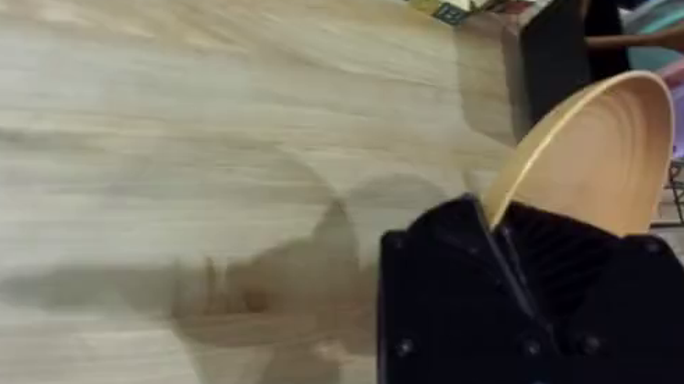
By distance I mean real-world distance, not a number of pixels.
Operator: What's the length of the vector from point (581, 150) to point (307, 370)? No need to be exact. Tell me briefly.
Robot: Looks like 11 inches.
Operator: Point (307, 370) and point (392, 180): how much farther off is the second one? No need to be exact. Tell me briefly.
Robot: Estimated 3 inches.
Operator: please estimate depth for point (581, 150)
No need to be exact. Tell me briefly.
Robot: I'd say 9 inches.
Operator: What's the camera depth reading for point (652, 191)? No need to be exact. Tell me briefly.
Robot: I'd say 10 inches.
